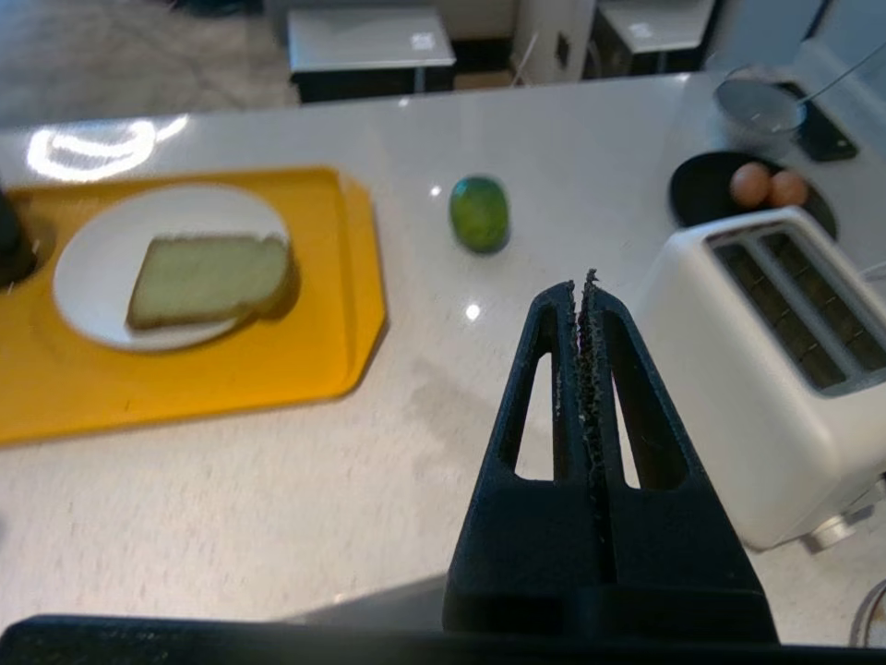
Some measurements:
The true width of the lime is 0.062 m.
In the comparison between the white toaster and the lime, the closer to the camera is the white toaster.
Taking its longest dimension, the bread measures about 0.139 m.
